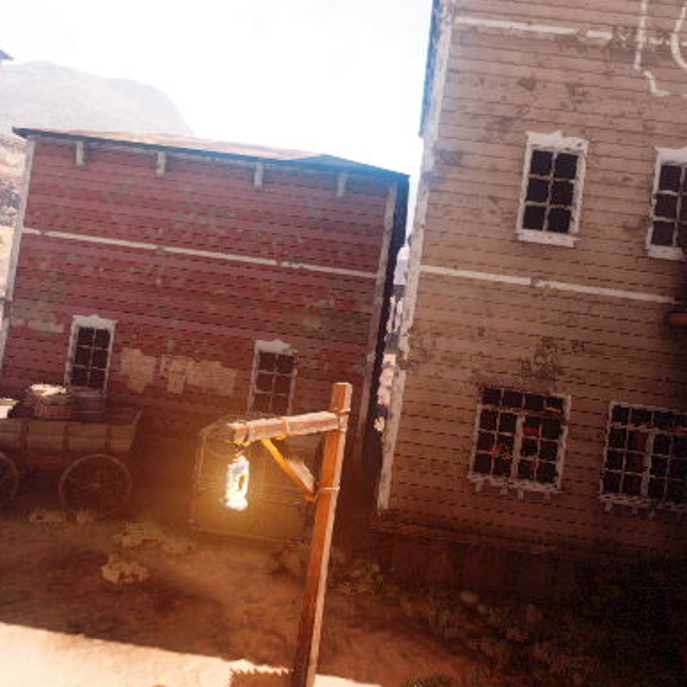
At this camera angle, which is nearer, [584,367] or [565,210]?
[584,367]

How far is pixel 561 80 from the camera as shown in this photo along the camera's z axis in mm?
8560

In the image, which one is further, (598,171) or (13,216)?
(13,216)

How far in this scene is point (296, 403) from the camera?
1216 cm

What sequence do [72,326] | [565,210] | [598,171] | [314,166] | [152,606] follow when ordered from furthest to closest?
[72,326], [314,166], [565,210], [598,171], [152,606]

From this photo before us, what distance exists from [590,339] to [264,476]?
5871 millimetres

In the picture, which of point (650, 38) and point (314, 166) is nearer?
point (650, 38)

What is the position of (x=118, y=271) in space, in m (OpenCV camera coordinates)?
(-4.82, -1.59, 12.44)

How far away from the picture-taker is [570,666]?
7.42 m

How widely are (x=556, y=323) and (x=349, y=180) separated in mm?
5444

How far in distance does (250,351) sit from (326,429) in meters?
6.57

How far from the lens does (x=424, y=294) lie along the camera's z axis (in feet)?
29.3

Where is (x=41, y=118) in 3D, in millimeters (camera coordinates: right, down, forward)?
(-41476, -31268, 78942)

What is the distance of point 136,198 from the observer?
12332mm

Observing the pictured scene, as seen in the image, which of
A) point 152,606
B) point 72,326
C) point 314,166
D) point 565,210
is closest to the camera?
point 152,606

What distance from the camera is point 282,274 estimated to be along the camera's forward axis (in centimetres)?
1208

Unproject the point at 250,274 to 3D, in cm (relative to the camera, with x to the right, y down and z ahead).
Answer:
(-196, -149, 1214)

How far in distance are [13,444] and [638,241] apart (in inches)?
425

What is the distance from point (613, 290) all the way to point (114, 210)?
10062 millimetres

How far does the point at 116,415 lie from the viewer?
1192cm

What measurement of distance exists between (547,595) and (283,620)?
4.15 m

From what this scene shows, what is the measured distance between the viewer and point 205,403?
12.3m

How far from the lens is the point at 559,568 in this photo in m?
9.00
